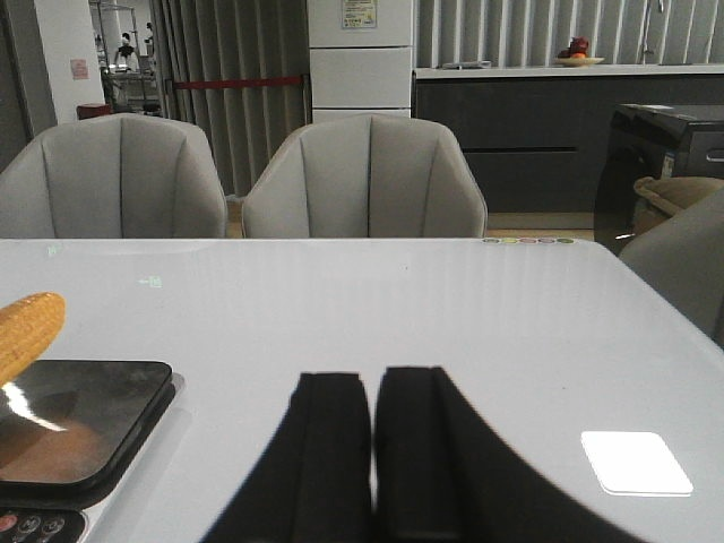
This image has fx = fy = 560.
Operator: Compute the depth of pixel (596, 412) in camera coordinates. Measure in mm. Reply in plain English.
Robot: About 449 millimeters from the camera.
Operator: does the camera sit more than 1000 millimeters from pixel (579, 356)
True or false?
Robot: false
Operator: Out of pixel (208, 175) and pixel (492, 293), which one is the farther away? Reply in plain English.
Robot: That would be pixel (208, 175).
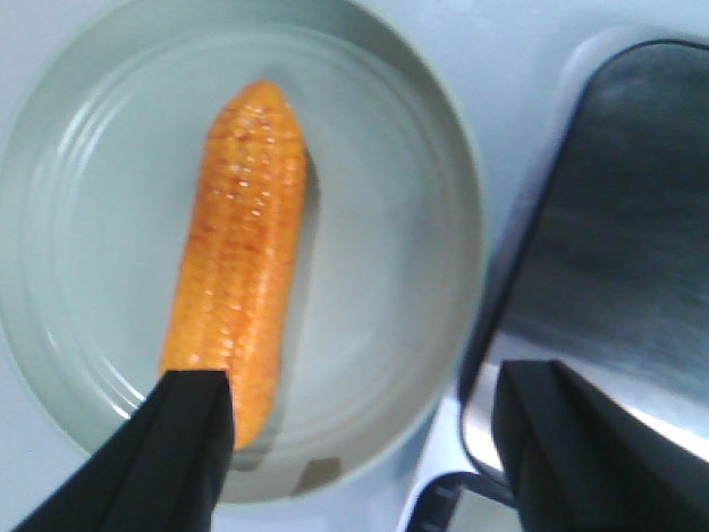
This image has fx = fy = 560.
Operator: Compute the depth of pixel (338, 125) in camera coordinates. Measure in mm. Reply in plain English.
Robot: About 207 millimeters from the camera.
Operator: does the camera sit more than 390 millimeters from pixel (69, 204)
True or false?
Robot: false
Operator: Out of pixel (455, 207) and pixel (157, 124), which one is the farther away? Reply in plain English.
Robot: That would be pixel (157, 124).
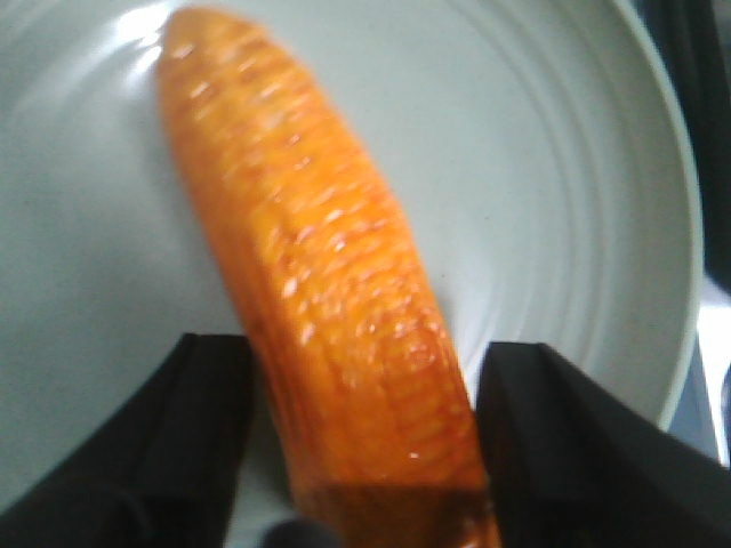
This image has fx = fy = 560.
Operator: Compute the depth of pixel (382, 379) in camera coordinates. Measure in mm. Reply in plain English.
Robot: About 99 millimeters from the camera.
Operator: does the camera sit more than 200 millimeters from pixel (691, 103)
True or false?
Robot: false
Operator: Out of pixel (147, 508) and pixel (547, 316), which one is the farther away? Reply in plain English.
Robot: That would be pixel (547, 316).
